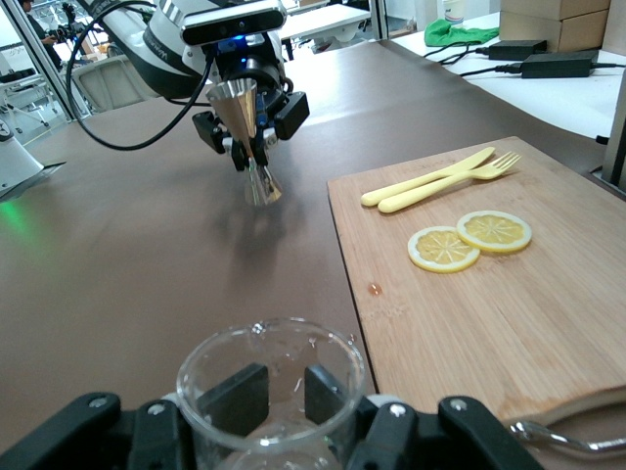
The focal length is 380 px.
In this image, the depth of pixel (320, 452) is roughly 90 mm.
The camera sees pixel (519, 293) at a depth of 262 mm.
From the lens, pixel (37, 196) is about 745 mm away.
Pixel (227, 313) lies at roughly 339 mm from the camera.
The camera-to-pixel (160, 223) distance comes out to 519 mm.
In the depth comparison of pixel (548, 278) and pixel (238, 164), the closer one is pixel (548, 278).
